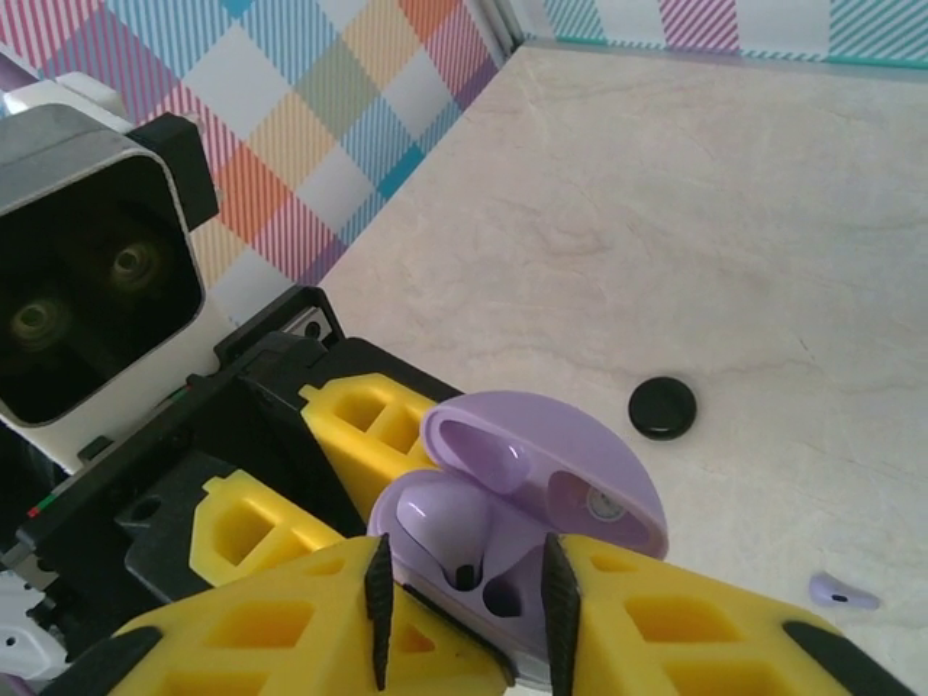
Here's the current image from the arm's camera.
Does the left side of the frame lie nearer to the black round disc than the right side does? no
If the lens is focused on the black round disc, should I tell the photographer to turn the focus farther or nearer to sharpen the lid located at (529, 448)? nearer
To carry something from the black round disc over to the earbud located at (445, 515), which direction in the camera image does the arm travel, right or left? left
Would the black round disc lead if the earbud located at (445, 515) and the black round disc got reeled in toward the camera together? no
